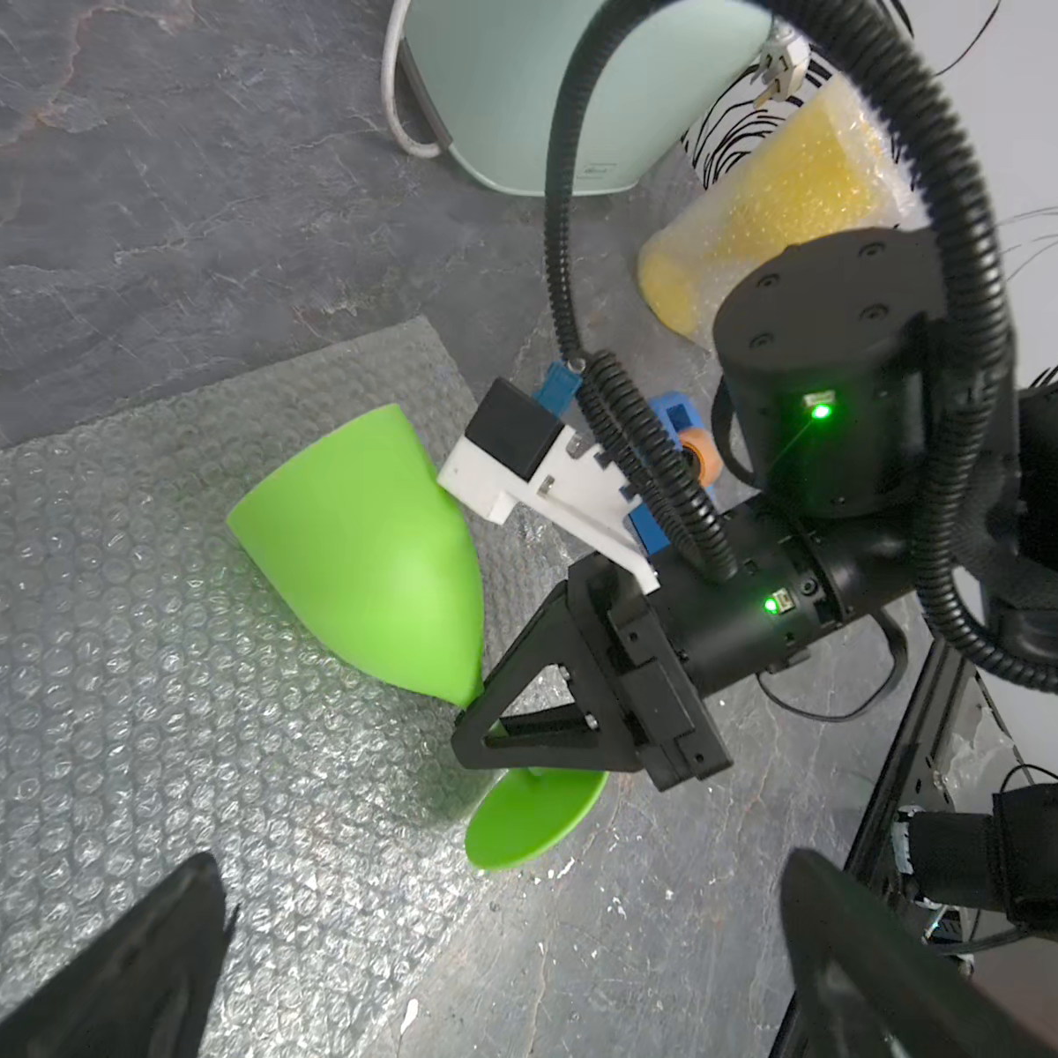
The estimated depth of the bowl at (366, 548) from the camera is 20.4 cm.
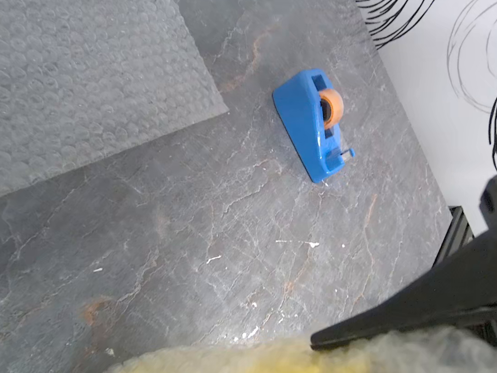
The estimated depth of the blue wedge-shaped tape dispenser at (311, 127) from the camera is 35.4 cm.
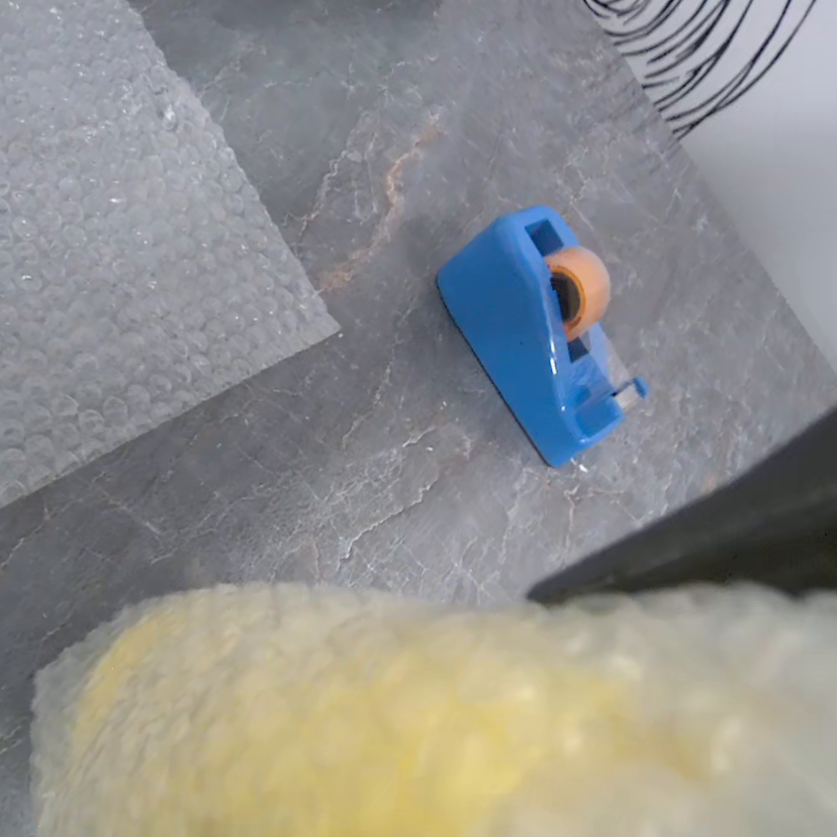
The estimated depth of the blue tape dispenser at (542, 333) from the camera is 32.2 cm.
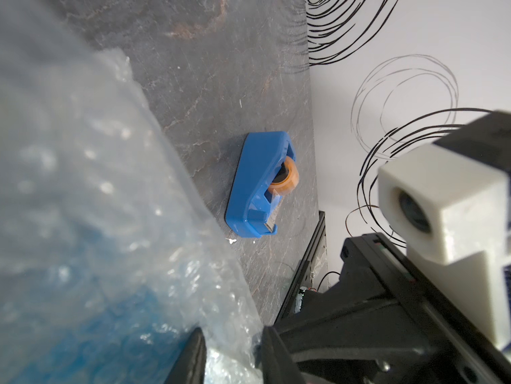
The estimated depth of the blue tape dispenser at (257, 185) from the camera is 24.5 cm.
